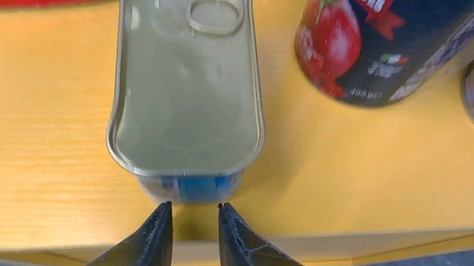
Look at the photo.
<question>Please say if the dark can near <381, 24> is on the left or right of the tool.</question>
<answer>Right, that's it.</answer>
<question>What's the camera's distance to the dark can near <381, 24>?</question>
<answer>Estimated at 0.128 m.</answer>
